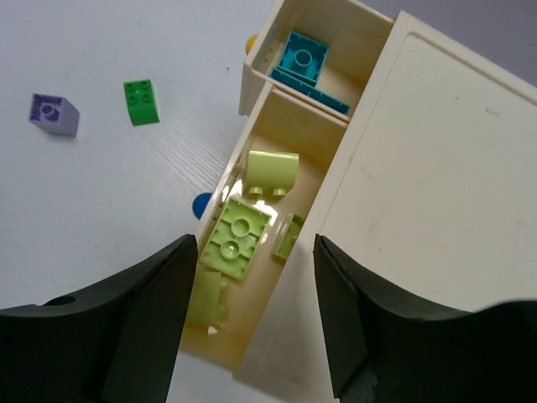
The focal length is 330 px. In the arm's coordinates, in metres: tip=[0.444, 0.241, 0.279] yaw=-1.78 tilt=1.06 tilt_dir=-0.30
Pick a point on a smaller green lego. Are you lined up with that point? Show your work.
Smaller green lego: pixel (138, 91)
Where the gripper would land, going straight down: (242, 249)
Offset right in the picture ≈ -0.114 m
Offset up in the picture ≈ 0.187 m
Picture right, in the arm's axes = (cos(yaw), sin(yaw)) = (cos(-1.78), sin(-1.78)) = (-0.208, -0.978)
Picture up, in the arm's axes = (-sin(yaw), cos(yaw)) = (0.978, -0.208)
Move = offset right × picture right + offset up × picture up = -0.114 × (-0.208, -0.978) + 0.187 × (0.978, -0.208) = (0.207, 0.073) m
Target = tip + move = (0.444, 0.241) + (0.207, 0.073) = (0.651, 0.314) m
Length of the move = √(0.207² + 0.073²) = 0.219 m
Lined up (within 0.02 m)? 0.219 ≥ 0.02, so no
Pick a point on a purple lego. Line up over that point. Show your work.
Purple lego: pixel (53, 113)
Where the gripper would land, going straight down: (242, 249)
Offset right in the picture ≈ -0.196 m
Offset up in the picture ≈ 0.147 m
Picture right, in the arm's axes = (cos(yaw), sin(yaw)) = (cos(-1.78), sin(-1.78)) = (-0.208, -0.978)
Picture up, in the arm's axes = (-sin(yaw), cos(yaw)) = (0.978, -0.208)
Move = offset right × picture right + offset up × picture up = -0.196 × (-0.208, -0.978) + 0.147 × (0.978, -0.208) = (0.185, 0.161) m
Target = tip + move = (0.444, 0.241) + (0.185, 0.161) = (0.629, 0.402) m
Length of the move = √(0.185² + 0.161²) = 0.245 m
Already lined up (within 0.02 m)? 0.245 ≥ 0.02, so no
